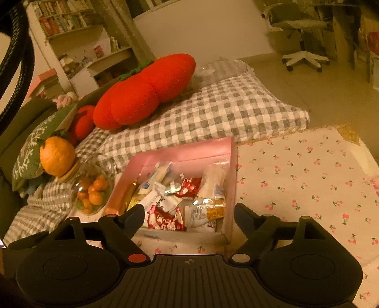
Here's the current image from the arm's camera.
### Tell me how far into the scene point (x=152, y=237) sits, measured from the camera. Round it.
0.27 m, roughly.

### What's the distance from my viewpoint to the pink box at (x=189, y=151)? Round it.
It's roughly 0.39 m from the lens.

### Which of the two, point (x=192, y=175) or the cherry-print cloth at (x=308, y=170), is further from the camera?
That's point (x=192, y=175).

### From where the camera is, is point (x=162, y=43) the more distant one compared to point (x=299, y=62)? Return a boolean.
True

